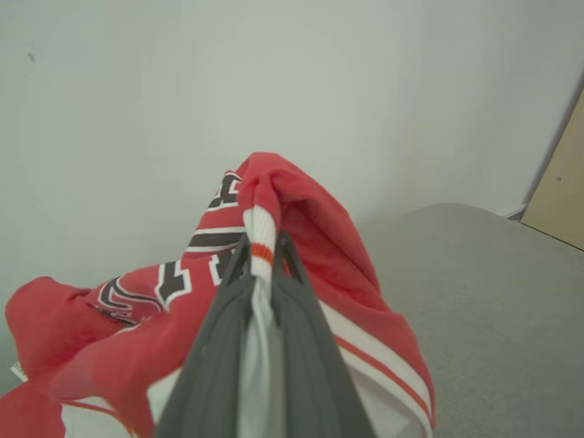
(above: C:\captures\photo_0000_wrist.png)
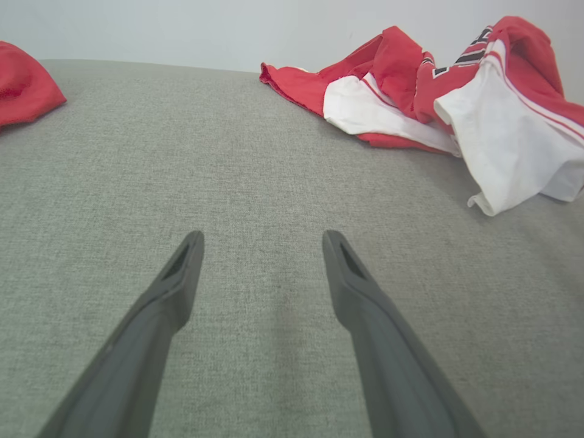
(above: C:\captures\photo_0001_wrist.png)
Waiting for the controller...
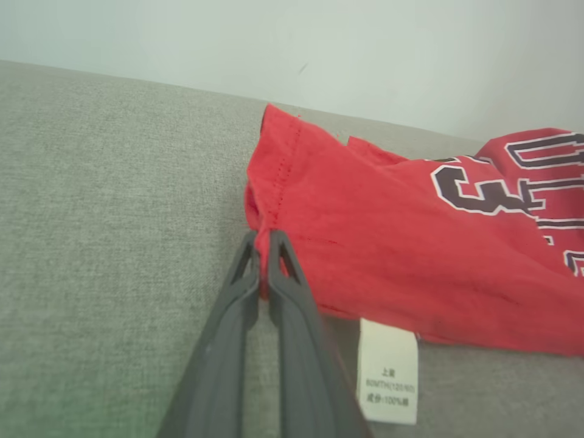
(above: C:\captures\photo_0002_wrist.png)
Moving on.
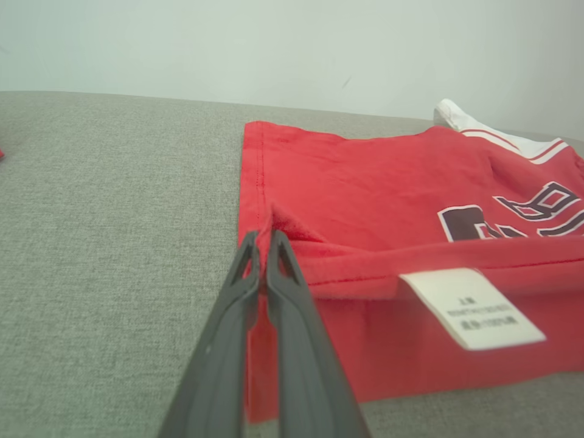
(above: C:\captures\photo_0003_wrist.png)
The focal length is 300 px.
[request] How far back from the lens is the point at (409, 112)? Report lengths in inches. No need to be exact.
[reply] 25
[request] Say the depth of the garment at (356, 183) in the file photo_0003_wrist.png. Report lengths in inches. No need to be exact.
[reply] 10
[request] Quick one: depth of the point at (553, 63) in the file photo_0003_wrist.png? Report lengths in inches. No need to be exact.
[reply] 25
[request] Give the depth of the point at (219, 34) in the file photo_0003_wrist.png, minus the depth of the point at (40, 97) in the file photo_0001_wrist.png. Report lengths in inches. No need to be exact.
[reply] 10
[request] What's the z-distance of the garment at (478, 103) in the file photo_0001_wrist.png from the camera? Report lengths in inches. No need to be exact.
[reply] 9
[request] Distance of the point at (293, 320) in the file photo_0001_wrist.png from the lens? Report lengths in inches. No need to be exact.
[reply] 6
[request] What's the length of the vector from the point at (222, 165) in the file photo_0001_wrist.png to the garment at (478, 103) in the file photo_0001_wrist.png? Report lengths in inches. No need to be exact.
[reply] 7
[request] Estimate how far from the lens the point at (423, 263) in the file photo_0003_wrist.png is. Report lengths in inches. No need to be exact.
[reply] 5
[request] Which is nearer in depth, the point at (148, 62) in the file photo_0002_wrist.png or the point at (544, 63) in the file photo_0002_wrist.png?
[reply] point at (148, 62) in the file photo_0002_wrist.png
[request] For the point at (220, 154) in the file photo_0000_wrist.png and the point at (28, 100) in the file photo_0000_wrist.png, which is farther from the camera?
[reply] point at (220, 154) in the file photo_0000_wrist.png
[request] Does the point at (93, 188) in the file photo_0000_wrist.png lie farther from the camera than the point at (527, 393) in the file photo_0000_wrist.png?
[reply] yep
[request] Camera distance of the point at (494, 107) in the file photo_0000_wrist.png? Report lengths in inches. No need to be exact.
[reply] 31
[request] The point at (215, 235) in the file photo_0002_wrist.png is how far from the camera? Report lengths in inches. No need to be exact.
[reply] 6
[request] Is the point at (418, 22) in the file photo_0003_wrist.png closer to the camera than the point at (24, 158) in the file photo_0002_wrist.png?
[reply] nope
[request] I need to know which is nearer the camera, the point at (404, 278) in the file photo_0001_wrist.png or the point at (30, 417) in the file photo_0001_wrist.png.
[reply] point at (30, 417) in the file photo_0001_wrist.png
